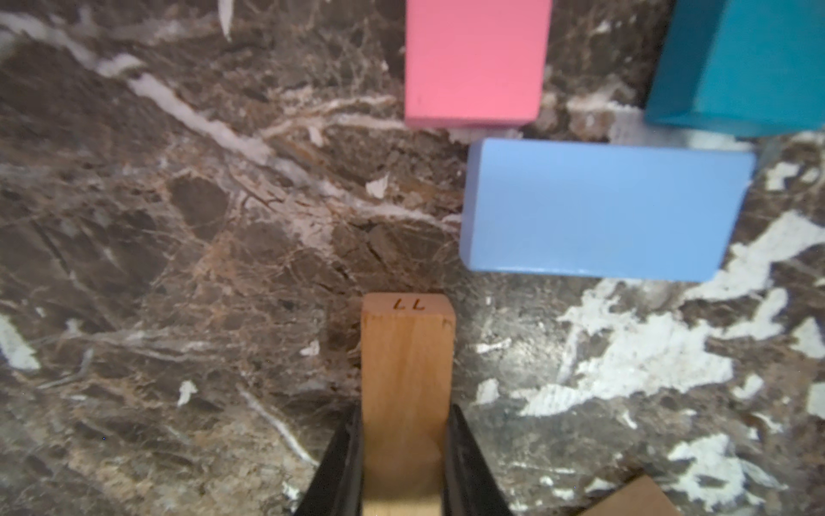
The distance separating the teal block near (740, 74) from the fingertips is 116mm.
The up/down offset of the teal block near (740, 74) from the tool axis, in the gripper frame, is 93mm up.
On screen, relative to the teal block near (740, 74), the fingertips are lower.
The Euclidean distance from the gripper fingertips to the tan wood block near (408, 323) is 40mm.
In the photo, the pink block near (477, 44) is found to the right of the gripper.
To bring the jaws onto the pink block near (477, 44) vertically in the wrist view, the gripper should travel 98mm up.
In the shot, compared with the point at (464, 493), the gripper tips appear higher.
